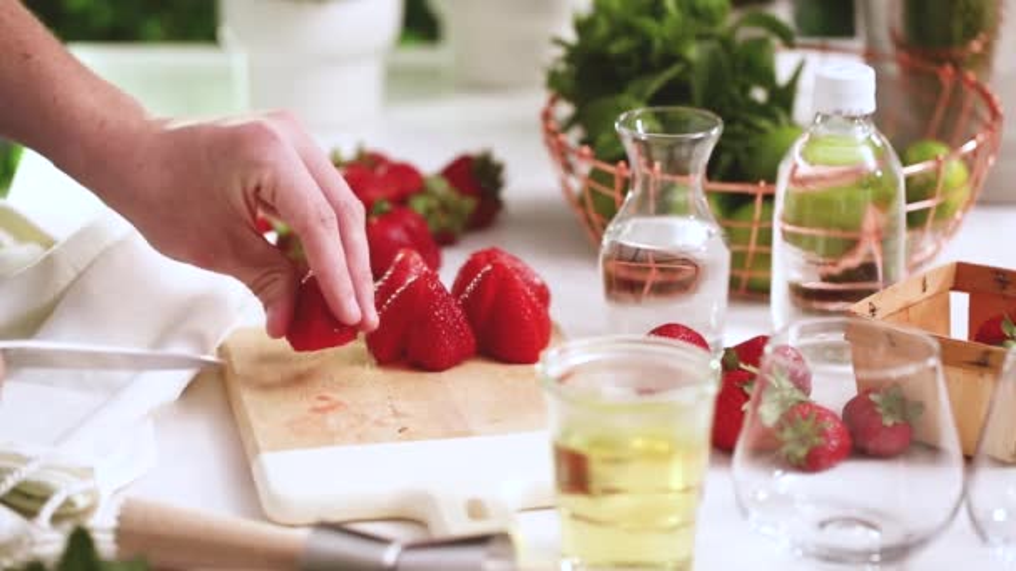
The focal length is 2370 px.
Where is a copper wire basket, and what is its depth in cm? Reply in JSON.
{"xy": [896, 117], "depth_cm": 153.2}
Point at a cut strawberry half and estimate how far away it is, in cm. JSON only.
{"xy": [505, 316], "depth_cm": 122.0}
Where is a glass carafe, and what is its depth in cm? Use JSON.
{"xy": [665, 229], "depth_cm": 124.2}
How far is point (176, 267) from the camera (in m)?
1.271
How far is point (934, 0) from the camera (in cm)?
146.3
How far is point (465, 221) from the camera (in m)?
1.492
